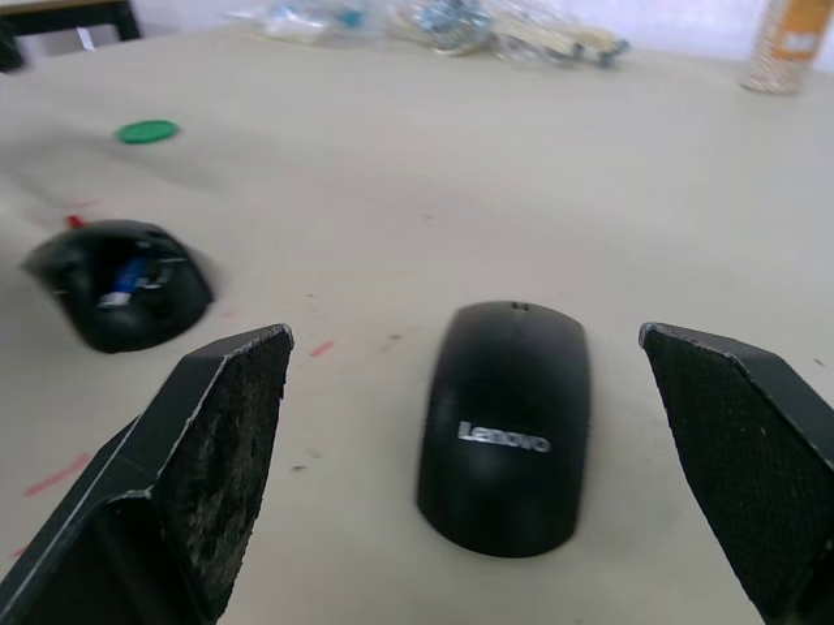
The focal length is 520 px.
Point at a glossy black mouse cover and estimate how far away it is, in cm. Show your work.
Position in the image: (504, 439)
Endpoints: (428, 419), (585, 439)
Apparent size = sqrt((585 - 428)^2 + (439 - 419)^2) = 158 px
Real size ≈ 5.2 cm
Distance = focal length * real size / apparent size = 520 * 5.2 / 158 = 17.1 cm
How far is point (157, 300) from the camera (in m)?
0.23
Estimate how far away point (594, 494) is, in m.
0.17
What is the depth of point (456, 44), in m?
0.68
